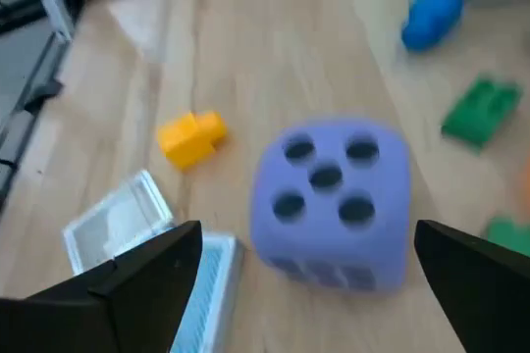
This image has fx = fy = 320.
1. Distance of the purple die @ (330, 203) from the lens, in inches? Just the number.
5.9
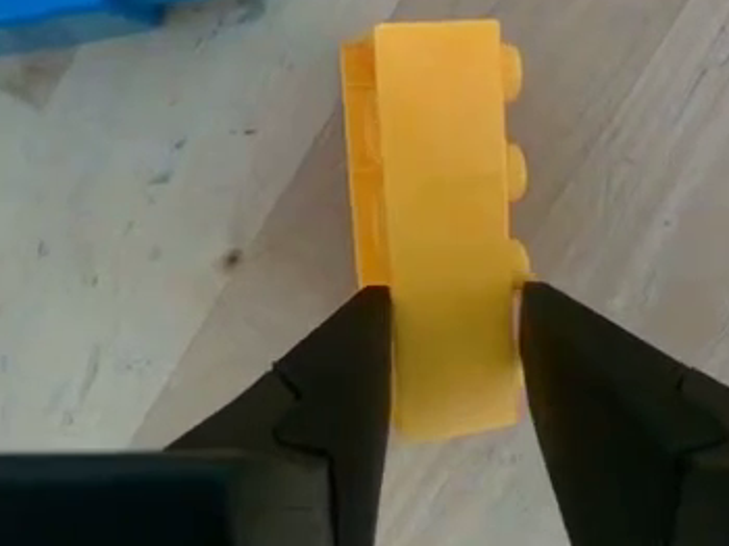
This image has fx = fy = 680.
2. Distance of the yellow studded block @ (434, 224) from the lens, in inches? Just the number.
4.1
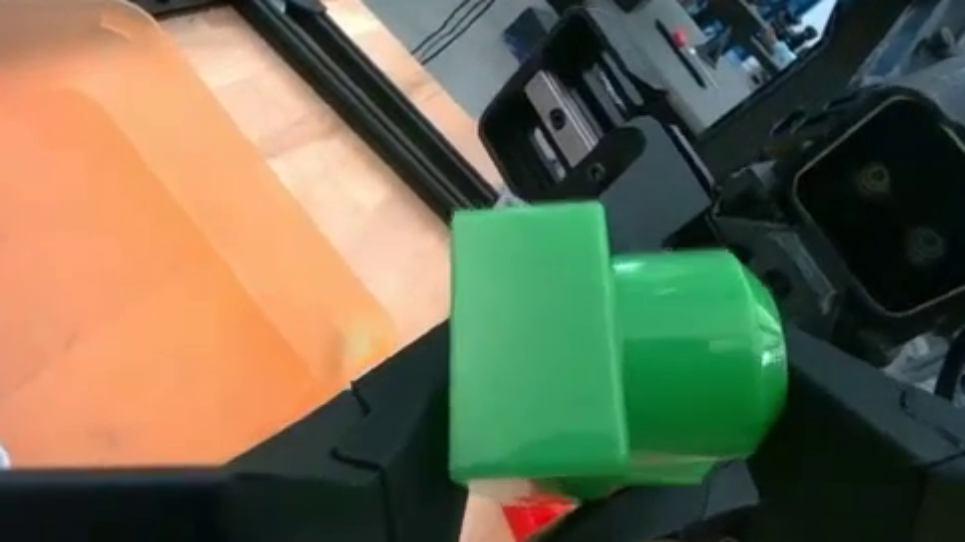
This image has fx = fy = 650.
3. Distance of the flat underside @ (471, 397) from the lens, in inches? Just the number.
2.7
